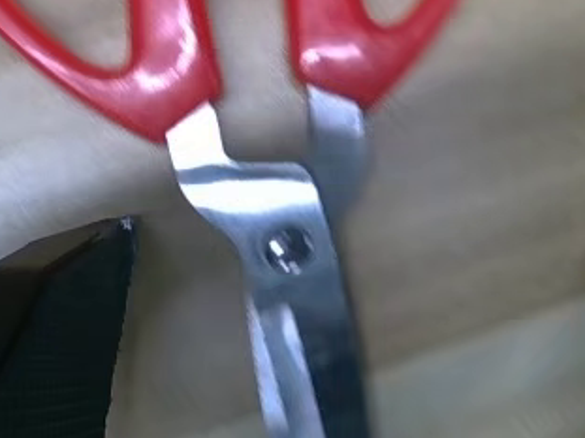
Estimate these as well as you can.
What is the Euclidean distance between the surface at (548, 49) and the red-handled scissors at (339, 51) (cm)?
The estimated distance from the red-handled scissors at (339, 51) to the surface at (548, 49) is 3.2cm.

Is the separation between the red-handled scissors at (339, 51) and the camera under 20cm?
Yes

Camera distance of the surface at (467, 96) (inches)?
The distance from the camera to the surface at (467, 96) is 4.2in.

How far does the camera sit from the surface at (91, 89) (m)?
The surface at (91, 89) lies at roughly 0.099m from the camera.

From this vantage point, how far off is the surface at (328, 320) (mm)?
The range from the camera to the surface at (328, 320) is 108mm.

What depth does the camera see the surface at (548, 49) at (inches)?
The distance between the lens and the surface at (548, 49) is 4.2in.

